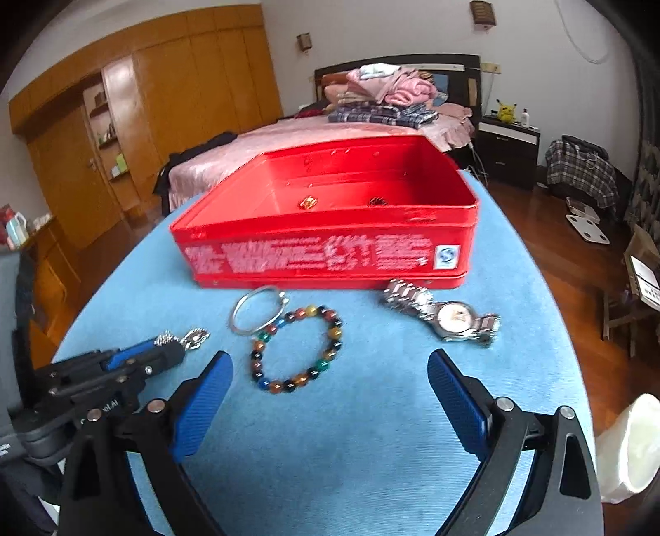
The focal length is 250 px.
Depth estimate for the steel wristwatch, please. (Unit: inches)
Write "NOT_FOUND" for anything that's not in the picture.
5.9 in
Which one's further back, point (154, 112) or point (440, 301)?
point (154, 112)
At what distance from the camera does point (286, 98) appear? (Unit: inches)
114.7 in
